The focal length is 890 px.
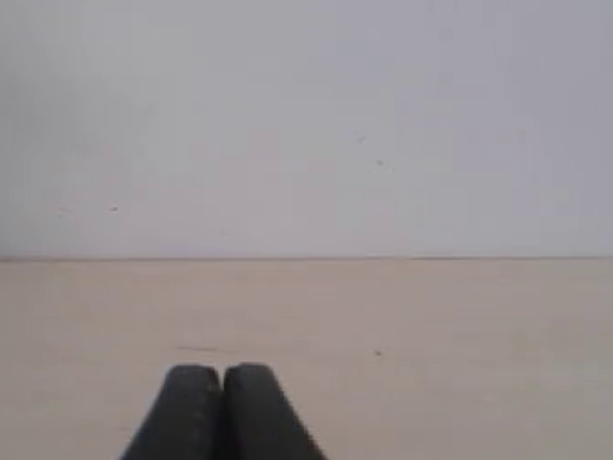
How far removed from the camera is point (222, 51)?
636 millimetres

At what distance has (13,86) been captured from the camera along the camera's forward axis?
0.641 m

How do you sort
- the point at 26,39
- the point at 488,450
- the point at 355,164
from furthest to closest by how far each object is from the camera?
1. the point at 355,164
2. the point at 26,39
3. the point at 488,450

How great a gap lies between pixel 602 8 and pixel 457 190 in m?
0.162

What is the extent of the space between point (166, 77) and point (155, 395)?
0.237 metres

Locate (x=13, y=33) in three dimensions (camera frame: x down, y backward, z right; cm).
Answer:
(-14.2, -62.5, -21.1)

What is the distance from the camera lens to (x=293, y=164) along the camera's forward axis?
0.677 meters

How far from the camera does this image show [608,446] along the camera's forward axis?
512mm

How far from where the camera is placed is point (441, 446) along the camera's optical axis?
0.502 metres

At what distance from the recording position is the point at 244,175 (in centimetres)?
67.8

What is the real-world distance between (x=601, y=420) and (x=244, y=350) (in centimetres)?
21.1

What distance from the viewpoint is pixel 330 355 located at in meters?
0.582

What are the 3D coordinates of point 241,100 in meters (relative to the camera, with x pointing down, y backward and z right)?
(-0.095, -0.653, -0.048)

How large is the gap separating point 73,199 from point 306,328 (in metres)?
0.210

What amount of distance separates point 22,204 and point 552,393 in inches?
15.73

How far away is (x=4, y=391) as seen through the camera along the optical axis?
0.528m

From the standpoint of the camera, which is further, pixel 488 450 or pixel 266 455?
pixel 488 450

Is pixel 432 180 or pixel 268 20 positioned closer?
pixel 268 20

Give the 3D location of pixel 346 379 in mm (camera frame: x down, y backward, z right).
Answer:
(90, -556, 24)

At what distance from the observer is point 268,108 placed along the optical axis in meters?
0.656

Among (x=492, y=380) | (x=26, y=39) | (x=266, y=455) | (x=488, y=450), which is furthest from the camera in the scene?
(x=26, y=39)

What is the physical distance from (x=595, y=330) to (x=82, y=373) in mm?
340

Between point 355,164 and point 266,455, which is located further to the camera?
point 355,164
